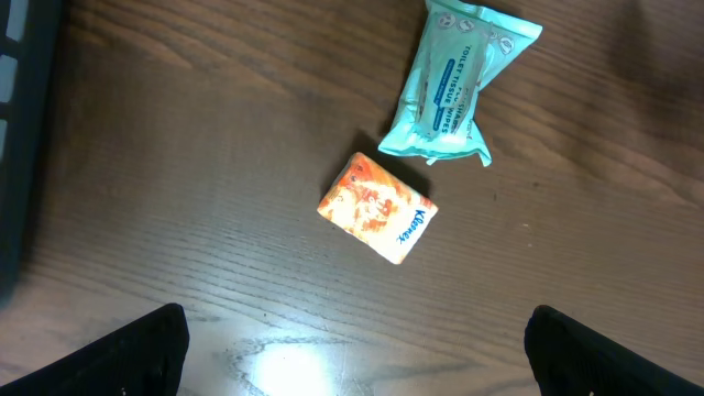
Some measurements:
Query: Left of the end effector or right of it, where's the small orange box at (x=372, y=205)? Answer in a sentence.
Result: The answer is right.
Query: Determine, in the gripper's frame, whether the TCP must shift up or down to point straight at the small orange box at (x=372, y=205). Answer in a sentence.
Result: The gripper should go down.
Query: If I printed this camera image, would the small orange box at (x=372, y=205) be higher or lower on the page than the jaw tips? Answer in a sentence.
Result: The small orange box at (x=372, y=205) is higher in the camera image.
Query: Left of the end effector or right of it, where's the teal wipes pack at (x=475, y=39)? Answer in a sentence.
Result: The answer is right.
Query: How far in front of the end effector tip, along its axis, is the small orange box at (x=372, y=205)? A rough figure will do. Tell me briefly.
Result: 157 millimetres.
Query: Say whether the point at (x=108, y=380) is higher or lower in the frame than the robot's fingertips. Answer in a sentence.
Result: The point at (x=108, y=380) is lower in the frame.
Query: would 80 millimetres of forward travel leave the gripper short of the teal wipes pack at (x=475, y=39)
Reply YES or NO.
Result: YES.
